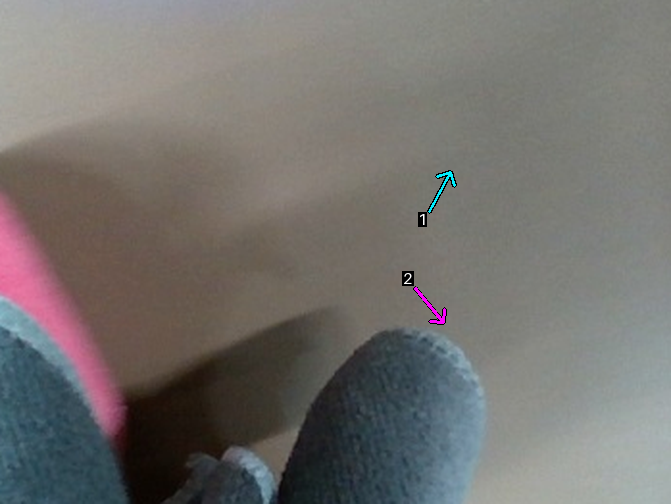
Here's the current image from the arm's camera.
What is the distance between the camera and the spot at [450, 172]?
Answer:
21.2 centimeters
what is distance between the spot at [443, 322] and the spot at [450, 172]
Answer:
5.0 centimeters
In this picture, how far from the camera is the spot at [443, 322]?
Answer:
23.5 centimeters
